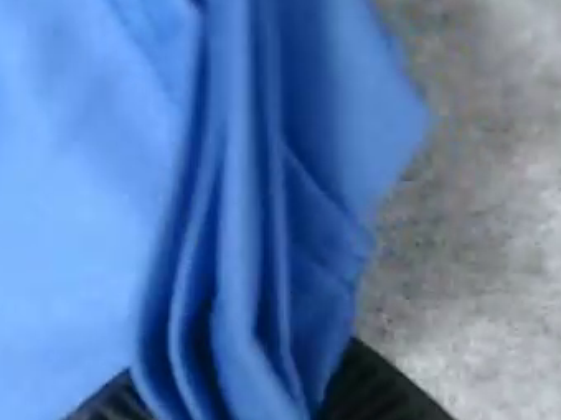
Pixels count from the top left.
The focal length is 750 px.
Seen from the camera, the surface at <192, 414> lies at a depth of 4.0 inches.
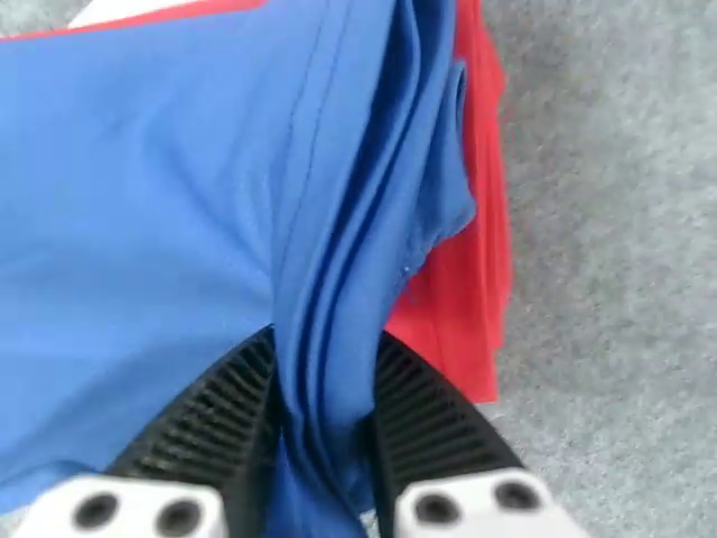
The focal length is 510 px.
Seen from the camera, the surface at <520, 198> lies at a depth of 8.1 inches.
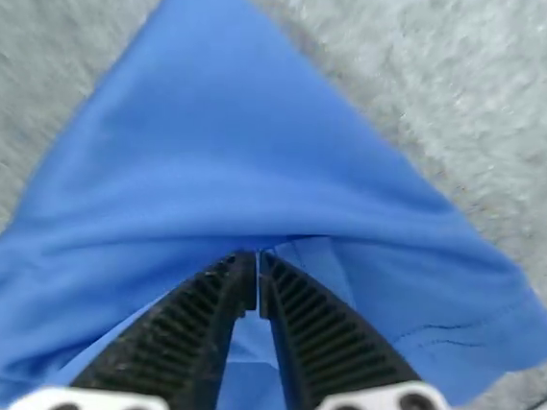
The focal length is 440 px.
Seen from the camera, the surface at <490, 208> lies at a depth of 6.4 inches.
